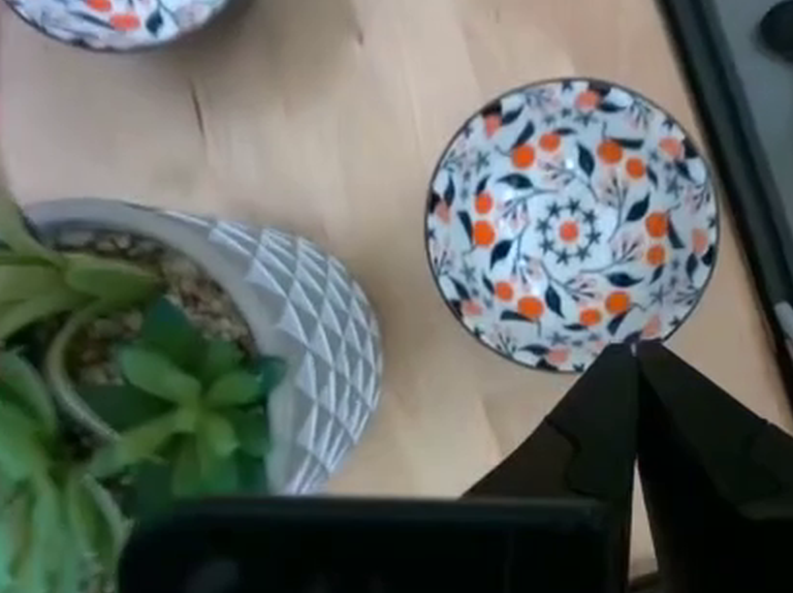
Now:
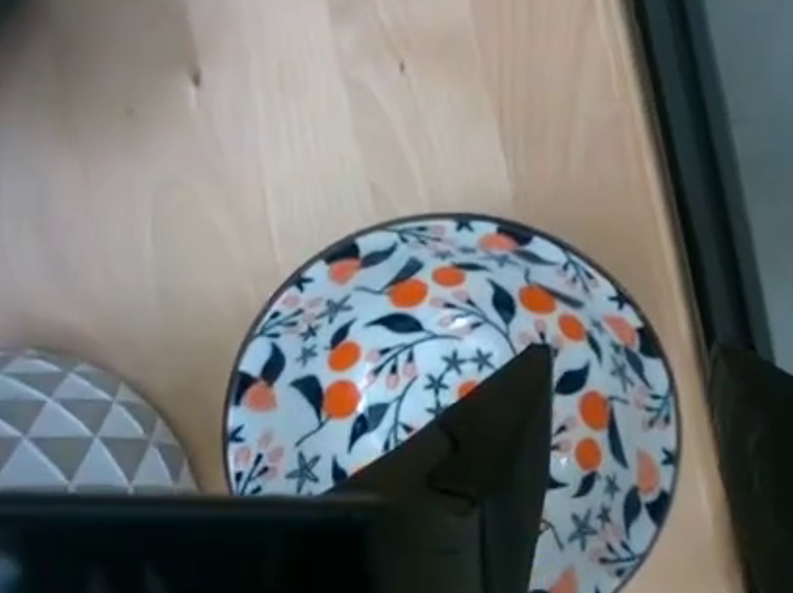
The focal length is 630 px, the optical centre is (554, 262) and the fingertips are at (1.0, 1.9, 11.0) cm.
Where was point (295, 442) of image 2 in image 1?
[461, 253]
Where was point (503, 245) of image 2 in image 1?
[590, 101]
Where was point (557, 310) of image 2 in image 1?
[624, 156]
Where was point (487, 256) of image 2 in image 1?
[578, 117]
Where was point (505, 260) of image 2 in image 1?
[589, 118]
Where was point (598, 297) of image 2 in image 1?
[653, 128]
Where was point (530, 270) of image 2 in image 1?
[606, 123]
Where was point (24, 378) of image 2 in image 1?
[277, 242]
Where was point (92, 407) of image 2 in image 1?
[319, 267]
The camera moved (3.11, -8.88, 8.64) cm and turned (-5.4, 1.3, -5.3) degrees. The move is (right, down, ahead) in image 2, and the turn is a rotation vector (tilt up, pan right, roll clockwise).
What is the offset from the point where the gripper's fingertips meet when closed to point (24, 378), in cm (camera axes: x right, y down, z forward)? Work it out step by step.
In image 1: (277, 242)
Lens distortion: small
Corrected for the turn = (277, 242) rotated by (5.4, -1.3, 5.3) degrees = (263, 155)
Disparity in x = 263 - 24 = 239 px
Pixels from centre = 263 - 554 = -291 px
Depth = (focal length · move right - pixels from centre · move ahead) / disparity = (630 · 3.11 - (-291) · 8.64) / 239 = (1959.3 - (-2514.24)) / 239 = 4473.54 / 239 = 18.7 cm
Right of the camera ≈ -16.0 cm
Down from the camera ≈ 3.5 cm
Offset = (right, down, depth) - fingertips = (-16.0, 3.5, 18.7) - (1.0, 1.9, 11.0) = (-17.0, 1.6, 7.7) cm
Would closing now pinch that exact spot? no
